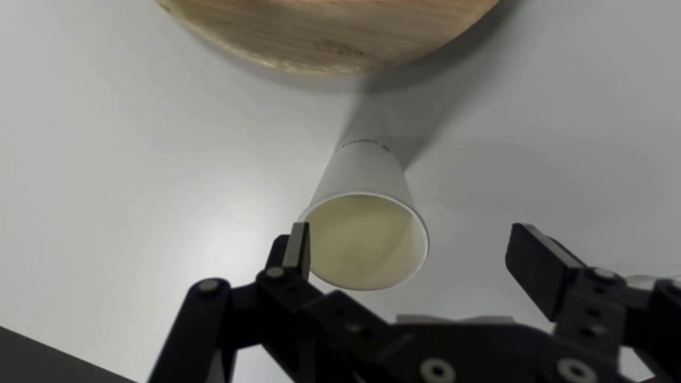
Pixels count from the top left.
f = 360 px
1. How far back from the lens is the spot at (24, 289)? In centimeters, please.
41.1
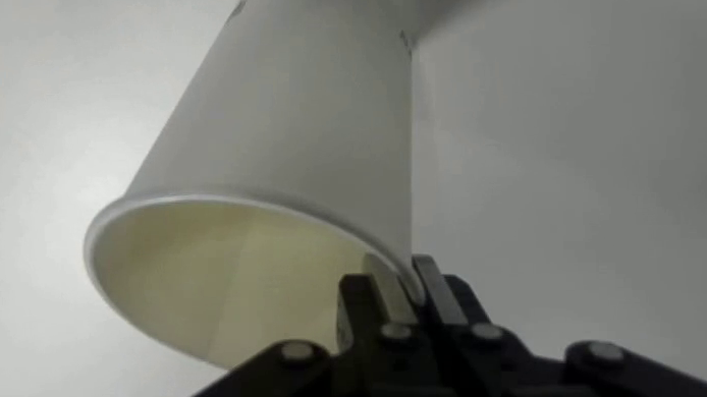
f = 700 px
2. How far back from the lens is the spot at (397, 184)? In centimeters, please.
16.7
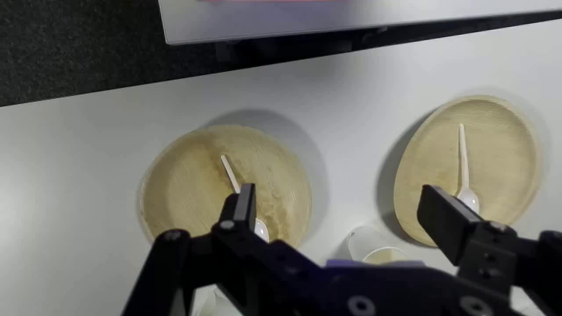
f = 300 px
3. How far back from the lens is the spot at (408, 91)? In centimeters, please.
45.0
